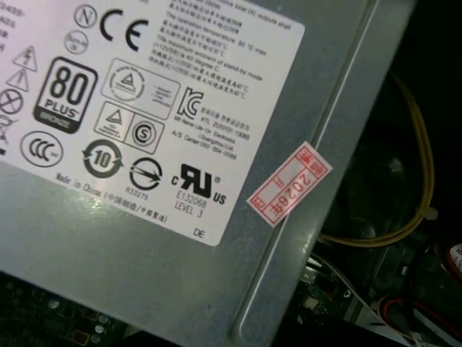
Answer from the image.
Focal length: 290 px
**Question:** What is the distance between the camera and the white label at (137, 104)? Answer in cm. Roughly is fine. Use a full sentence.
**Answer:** The scene depth at the white label at (137, 104) is 5 cm.

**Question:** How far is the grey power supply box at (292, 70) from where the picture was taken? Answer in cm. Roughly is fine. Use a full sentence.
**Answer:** The grey power supply box at (292, 70) appears at a camera distance of 5 cm.

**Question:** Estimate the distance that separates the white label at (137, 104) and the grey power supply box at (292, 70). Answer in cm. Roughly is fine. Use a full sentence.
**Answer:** The actual distance between the white label at (137, 104) and the grey power supply box at (292, 70) is close to 3 cm.

